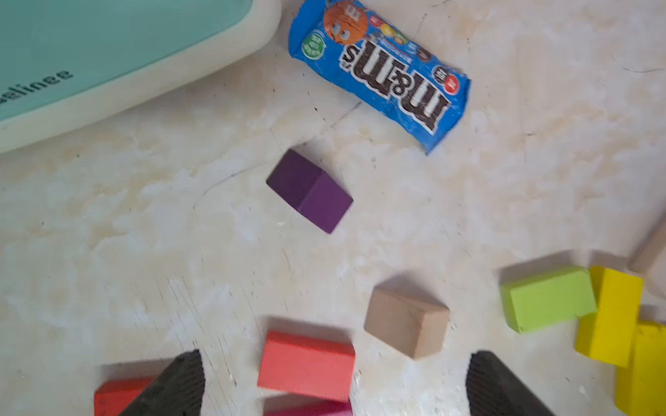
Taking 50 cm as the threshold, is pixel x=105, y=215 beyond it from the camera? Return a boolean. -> False
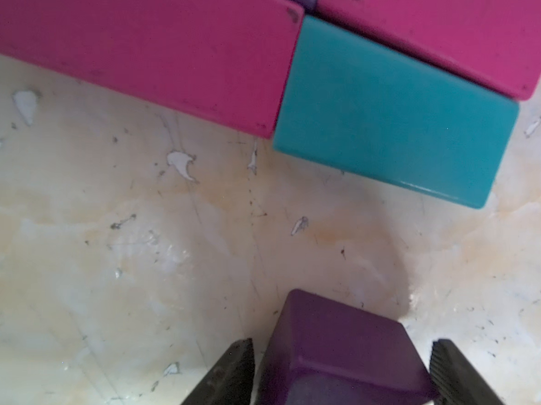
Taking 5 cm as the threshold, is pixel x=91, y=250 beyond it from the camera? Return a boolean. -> True
